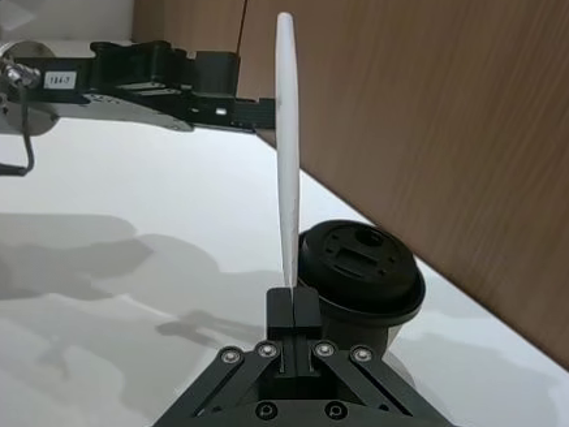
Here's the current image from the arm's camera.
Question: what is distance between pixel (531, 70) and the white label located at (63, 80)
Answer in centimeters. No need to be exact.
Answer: Roughly 34 centimeters.

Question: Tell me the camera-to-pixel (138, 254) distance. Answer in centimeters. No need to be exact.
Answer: I'd say 44 centimeters.

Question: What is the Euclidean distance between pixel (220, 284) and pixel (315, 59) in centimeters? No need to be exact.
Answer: Approximately 30 centimeters.

